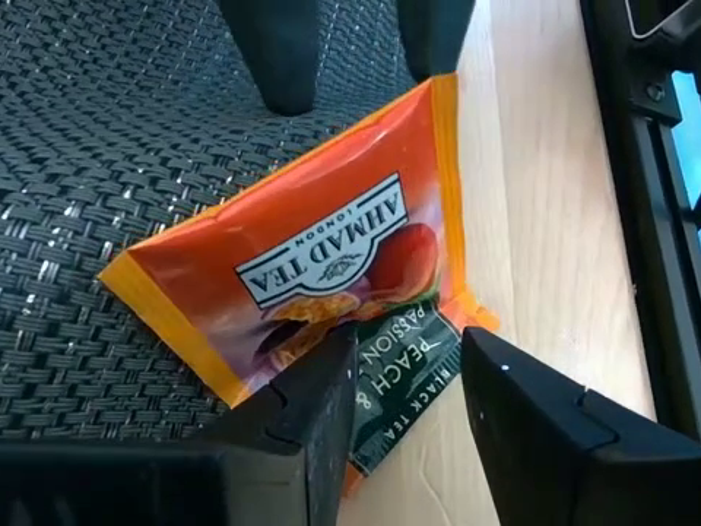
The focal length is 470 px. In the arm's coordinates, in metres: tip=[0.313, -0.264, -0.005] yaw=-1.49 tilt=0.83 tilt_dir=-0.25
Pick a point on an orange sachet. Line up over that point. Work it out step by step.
Orange sachet: pixel (304, 278)
Spot straight below the gripper: (395, 351)
Error right in the image ~ -0.027 m
Error up in the image ~ 0.007 m
Image right, in the arm's axes = (cos(yaw), sin(yaw)) = (cos(-1.49), sin(-1.49)) = (0.081, -0.997)
Image up, in the arm's axes = (-sin(yaw), cos(yaw)) = (0.997, 0.081)
Move = error right * image right + error up * image up = -0.027 * (0.081, -0.997) + 0.007 * (0.997, 0.081) = (0.005, 0.027) m
New position = tip + move = (0.313, -0.264) + (0.005, 0.027) = (0.318, -0.237) m
Length of the move = sqrt(0.005**2 + 0.027**2) = 0.027 m
Lined up to begin with (within 0.02 m)? 0.027 >= 0.02, so no
